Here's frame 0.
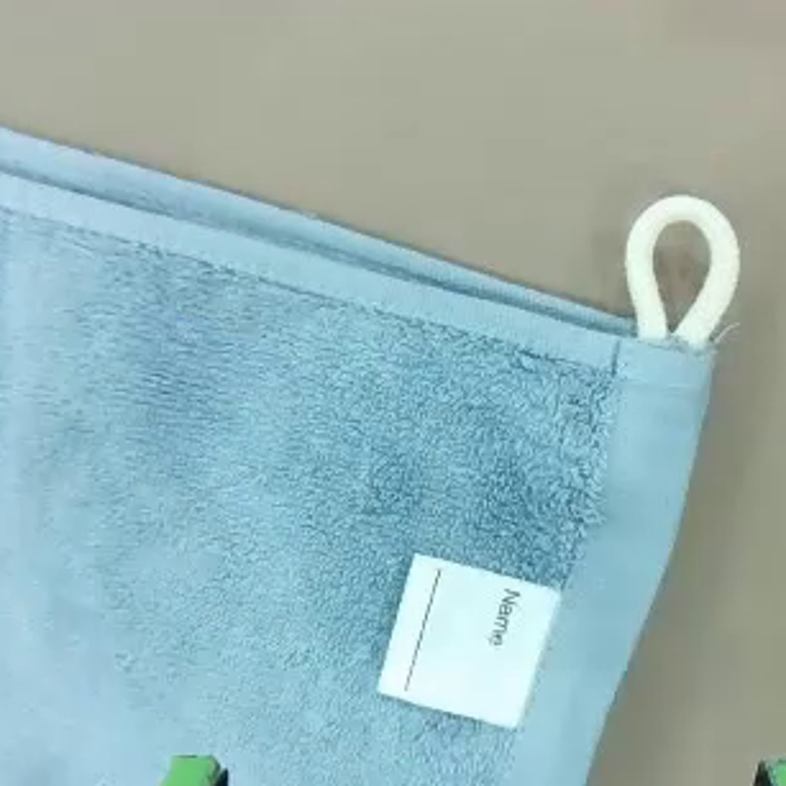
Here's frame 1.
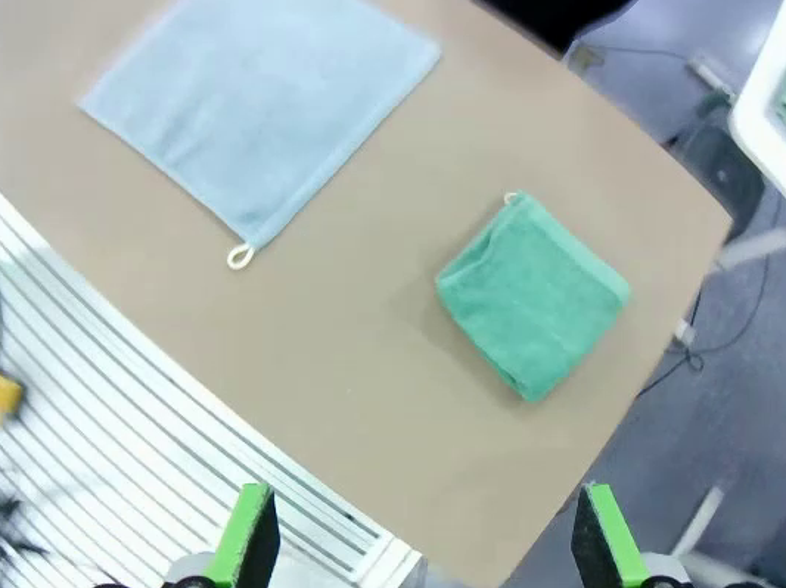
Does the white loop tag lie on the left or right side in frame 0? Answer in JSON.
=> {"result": "right"}
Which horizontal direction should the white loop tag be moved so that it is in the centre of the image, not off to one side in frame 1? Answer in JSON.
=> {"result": "right"}
